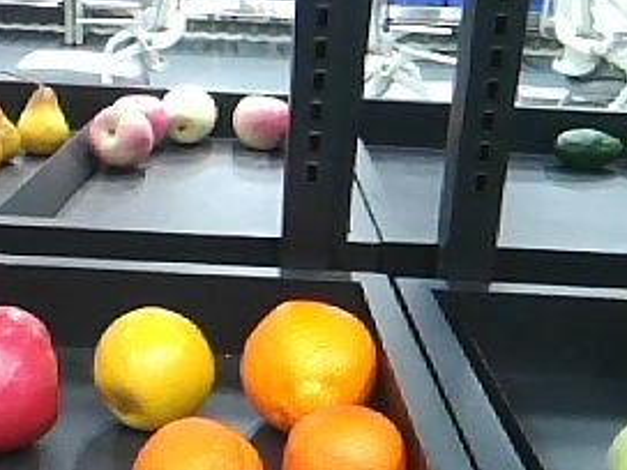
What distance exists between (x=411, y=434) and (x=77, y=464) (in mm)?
214

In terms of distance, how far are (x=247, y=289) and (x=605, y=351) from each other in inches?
11.17

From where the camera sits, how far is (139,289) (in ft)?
2.924

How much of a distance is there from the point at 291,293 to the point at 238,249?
0.321ft

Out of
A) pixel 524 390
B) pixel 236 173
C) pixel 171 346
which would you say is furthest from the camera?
pixel 236 173

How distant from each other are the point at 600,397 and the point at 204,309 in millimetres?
311

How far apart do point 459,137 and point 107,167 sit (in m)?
0.693

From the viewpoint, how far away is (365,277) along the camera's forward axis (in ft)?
3.016

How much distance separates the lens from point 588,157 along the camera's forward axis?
1.614m

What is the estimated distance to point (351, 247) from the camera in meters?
1.006

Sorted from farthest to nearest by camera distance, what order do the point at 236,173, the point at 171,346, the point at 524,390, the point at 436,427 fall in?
the point at 236,173 > the point at 524,390 > the point at 171,346 > the point at 436,427

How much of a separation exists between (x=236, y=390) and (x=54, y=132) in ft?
2.492

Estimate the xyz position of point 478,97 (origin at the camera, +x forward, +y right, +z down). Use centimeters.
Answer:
(89.2, 12.5, -10.4)

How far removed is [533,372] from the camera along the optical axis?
0.923m

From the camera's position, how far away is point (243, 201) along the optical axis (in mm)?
1363

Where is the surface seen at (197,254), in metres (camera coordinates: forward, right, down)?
(0.985, -0.101, 0.017)

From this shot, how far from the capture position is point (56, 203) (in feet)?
4.186

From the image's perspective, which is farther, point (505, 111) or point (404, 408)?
point (505, 111)

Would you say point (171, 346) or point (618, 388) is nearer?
point (171, 346)

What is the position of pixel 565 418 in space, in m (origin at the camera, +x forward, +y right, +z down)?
(0.853, 0.183, 0.134)

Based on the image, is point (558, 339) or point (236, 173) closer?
point (558, 339)

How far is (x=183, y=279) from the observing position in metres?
0.893

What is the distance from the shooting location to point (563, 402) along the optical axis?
879mm
